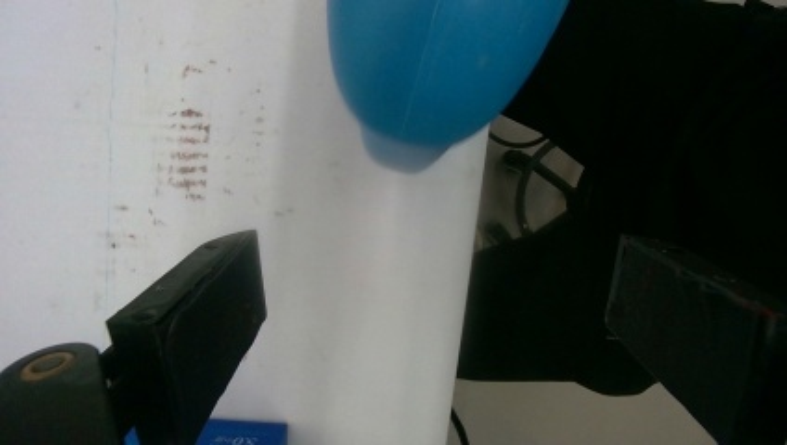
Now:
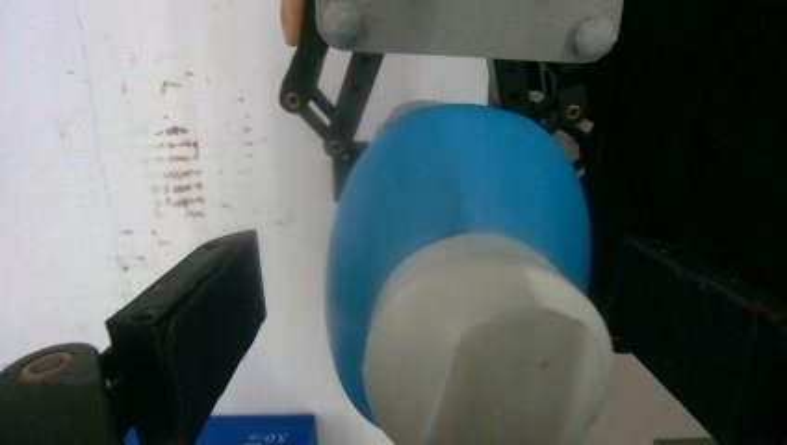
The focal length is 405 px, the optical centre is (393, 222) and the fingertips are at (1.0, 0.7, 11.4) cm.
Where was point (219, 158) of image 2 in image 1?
[228, 144]
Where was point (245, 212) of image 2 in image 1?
[246, 200]
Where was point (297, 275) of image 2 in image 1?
[290, 269]
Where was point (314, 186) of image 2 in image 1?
[317, 182]
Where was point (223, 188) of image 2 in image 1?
[227, 173]
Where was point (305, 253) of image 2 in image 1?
[300, 246]
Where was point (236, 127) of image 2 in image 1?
[250, 116]
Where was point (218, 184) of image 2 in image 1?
[222, 169]
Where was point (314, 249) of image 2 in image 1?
[310, 243]
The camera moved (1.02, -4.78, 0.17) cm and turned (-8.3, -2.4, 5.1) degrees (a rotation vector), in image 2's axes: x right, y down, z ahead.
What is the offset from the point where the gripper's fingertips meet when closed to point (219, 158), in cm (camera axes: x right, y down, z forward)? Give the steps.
Same point in image 1: (228, 144)
Lens distortion: small
Corrected for the turn = (228, 144) rotated by (8.3, 2.4, -5.1) degrees = (233, 98)
Parallax in y = 98 - 158 = -60 px
Pixels from centre = 98 - 222 = -124 px
Depth = (focal length * move down - pixels from centre * move ahead) / parallax = (405 * (-4.78) - (-124) * 0.17) / (-60) = (-1935.9 - (-21.08)) / (-60) = -1914.82 / (-60) = 31.9 cm
Right of the camera = (x - centre x) * depth / focal length = (219 - 393) * 31.9 / 405 = -13.7 cm
Down from the camera = (y - centre y) * depth / focal length = (158 - 222) * 31.9 / 405 = -5.0 cm
From the fingertips = (right, down, depth) - fingertips = (-13.7, -5.0, 31.9) - (1.0, 0.7, 11.4) = (-14.7, -5.7, 20.5) cm
Is that point where the fingertips would close? no
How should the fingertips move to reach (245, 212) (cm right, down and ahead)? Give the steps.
Same point in image 1: (246, 200)
Lens distortion: small
Corrected for the turn = (246, 200) rotated by (8.3, 2.4, -5.1) degrees = (259, 154)
Parallax in y = 154 - 212 = -58 px
Pixels from centre = 154 - 222 = -68 px
Depth = (focal length * move down - pixels from centre * move ahead) / parallax = (405 * (-4.78) - (-68) * 0.17) / (-58) = (-1935.9 - (-11.56)) / (-58) = -1924.34 / (-58) = 33.2 cm
Right of the camera = (x - centre x) * depth / focal length = (245 - 393) * 33.2 / 405 = -12.1 cm
Down from the camera = (y - centre y) * depth / focal length = (212 - 222) * 33.2 / 405 = -0.8 cm
From the fingertips = (right, down, depth) - fingertips = (-12.1, -0.8, 33.2) - (1.0, 0.7, 11.4) = (-13.1, -1.5, 21.8) cm
Is that point where the fingertips would close? no
